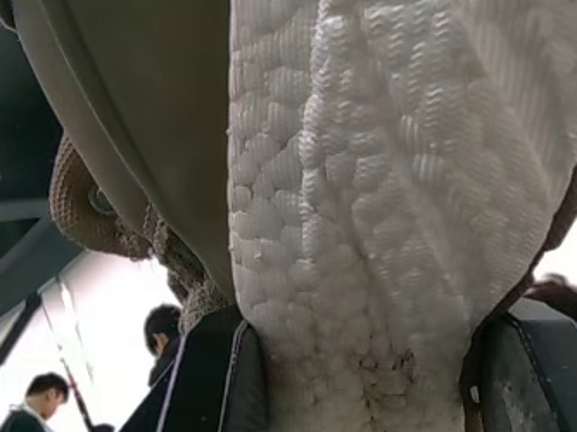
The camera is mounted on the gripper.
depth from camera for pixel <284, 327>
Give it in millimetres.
85 millimetres
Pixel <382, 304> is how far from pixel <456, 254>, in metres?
0.011 metres
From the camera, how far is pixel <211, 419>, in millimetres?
68 millimetres
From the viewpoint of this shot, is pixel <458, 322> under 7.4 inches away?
yes
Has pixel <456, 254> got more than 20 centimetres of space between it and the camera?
no
